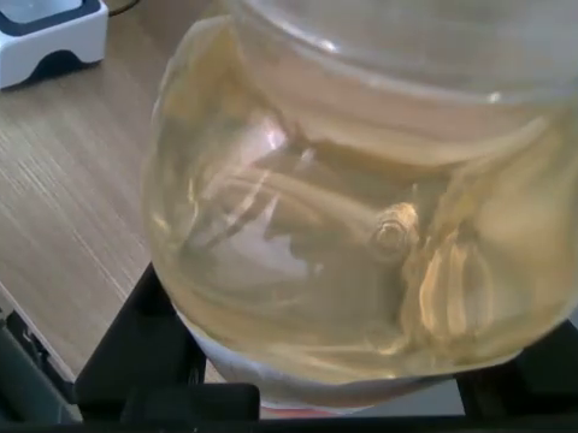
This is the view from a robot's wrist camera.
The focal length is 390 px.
Which of point x=106, y=279 and point x=159, y=27 is at the greater distance from the camera? point x=159, y=27
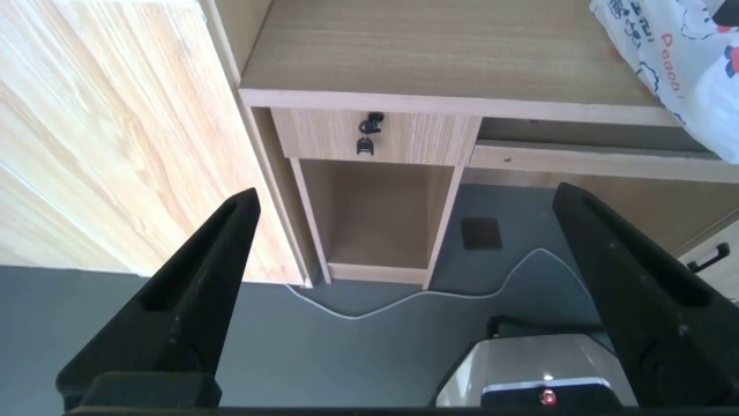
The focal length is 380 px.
Which of point x=457, y=97 and point x=59, y=312 is at the greater distance from the camera? point x=59, y=312
